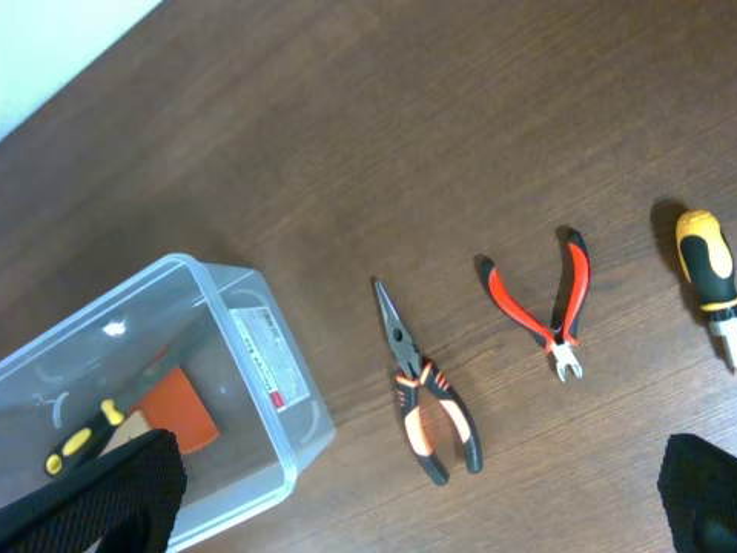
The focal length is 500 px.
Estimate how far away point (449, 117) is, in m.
0.393
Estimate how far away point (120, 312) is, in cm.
38.5
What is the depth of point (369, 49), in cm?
40.8
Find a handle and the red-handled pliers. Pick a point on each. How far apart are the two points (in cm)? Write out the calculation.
Handle: pixel (85, 443), depth ~ 45.3 cm
Red-handled pliers: pixel (556, 338), depth ~ 36.7 cm
Gap in the image plane ~ 42.2 cm
Depth gap = 45.3 - 36.7 = 8.6 cm
Total distance = sqrt(gap in the image plane**2 + depth gap**2) = sqrt(42.2**2 + 8.6**2) = 43.1 cm
